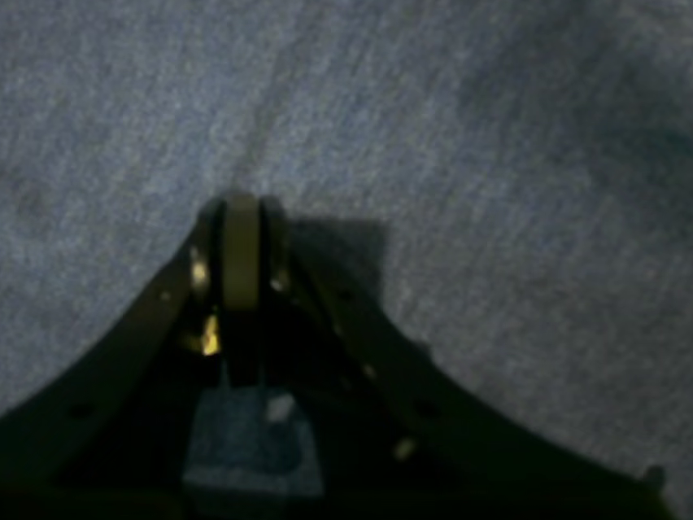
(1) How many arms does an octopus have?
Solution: An octopus has eight arms.
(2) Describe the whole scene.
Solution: A dark gripper reaches in from the bottom of a dim, blurry picture. Behind it, a speckled blue-grey surface that looks like fabric fills the view. The gripper casts a shadow on the surface, and a few small shiny spots show on its parts.
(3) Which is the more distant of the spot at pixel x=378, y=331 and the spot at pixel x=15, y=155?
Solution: the spot at pixel x=15, y=155
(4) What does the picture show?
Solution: It shows a dark gripper in front of a speckled blue-grey surface that looks like cloth.
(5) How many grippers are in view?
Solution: There is one gripper in view.
